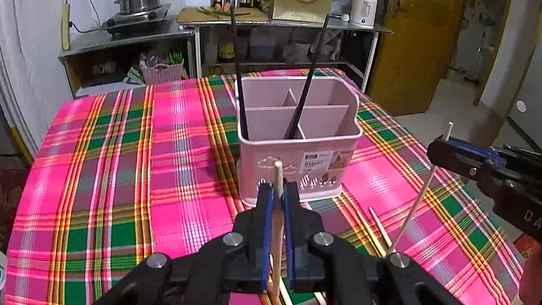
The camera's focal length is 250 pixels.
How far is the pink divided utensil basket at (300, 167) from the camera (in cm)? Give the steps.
Actual span ≈ 14.1 cm
Opposite edges: (238, 141), (361, 135)
Span in pixels = √((361 − 238)² + (141 − 135)²) = 123 px
Distance from the camera = focal length × actual span / span in pixels = 250 × 14.1 / 123 = 28.7 cm
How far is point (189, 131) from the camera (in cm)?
42.9
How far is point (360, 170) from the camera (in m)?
0.385
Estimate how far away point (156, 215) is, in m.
0.284
